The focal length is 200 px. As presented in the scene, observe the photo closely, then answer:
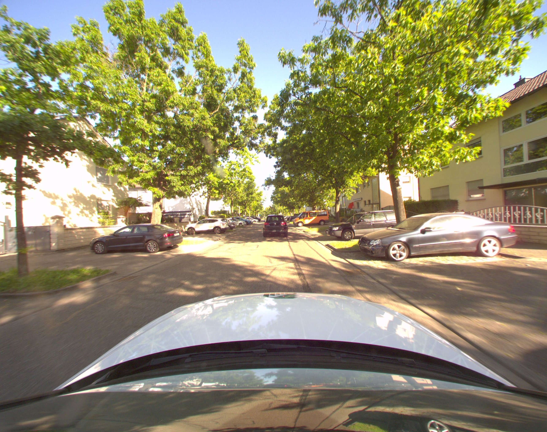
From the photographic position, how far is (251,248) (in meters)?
9.72

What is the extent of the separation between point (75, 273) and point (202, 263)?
3409 millimetres

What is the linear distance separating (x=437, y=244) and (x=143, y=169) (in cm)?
1480

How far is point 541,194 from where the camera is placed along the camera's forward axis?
1338 centimetres

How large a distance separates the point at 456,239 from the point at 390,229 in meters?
1.79

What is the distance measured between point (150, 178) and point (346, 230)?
39.0ft

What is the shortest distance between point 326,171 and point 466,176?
400 inches

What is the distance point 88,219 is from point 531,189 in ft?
92.3

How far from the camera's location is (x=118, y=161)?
758cm

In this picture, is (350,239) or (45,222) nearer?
(350,239)

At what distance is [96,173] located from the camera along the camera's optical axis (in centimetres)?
1619

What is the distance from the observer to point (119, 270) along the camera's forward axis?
671cm

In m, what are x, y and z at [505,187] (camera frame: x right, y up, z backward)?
(13.80, 1.65, -12.39)

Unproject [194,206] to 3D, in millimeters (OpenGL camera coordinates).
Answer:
(-13905, 1387, -34276)

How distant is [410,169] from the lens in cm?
1043

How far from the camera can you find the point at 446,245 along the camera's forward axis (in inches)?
250

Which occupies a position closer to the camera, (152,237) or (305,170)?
(152,237)

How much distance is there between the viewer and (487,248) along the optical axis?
6.18m

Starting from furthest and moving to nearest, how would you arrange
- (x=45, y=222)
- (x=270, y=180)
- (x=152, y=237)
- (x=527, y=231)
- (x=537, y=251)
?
1. (x=270, y=180)
2. (x=45, y=222)
3. (x=152, y=237)
4. (x=527, y=231)
5. (x=537, y=251)

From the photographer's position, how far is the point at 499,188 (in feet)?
41.5

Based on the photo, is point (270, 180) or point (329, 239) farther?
point (270, 180)

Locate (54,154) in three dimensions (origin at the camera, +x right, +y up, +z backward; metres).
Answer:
(-7.35, 1.95, -6.75)

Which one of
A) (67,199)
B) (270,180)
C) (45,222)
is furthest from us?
(270,180)
